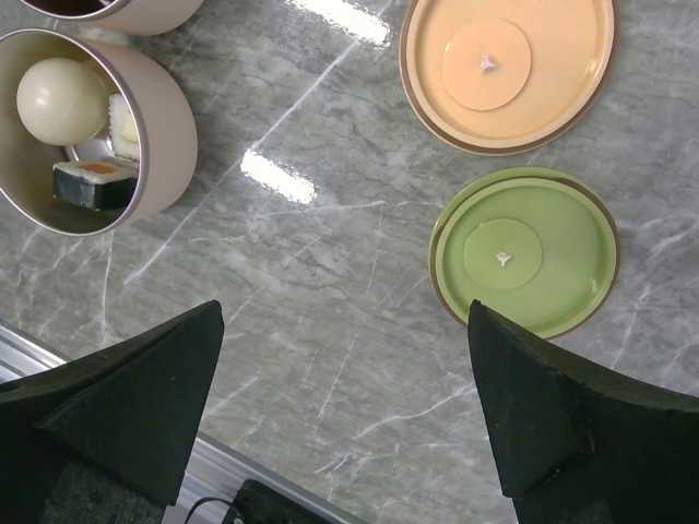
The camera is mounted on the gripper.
### If you measured from the camera, would pixel (96,201) or the orange lid at pixel (508,71) be closer?
The orange lid at pixel (508,71).

### If you measured from the camera, would pixel (55,503) or the whitish ball at pixel (60,100) be closer?
Pixel (55,503).

### If you measured from the camera, would pixel (312,228) or pixel (588,222) be closer?
Pixel (588,222).

### Tell me the distance from the viewpoint to pixel (353,381). No need to be exact.
0.33 m.

### What's the z-distance of pixel (256,166) from the camera? No need to be exact.
0.29 m.

### Depth estimate for pixel (241,218), please. No need to be exact.
0.31 m.

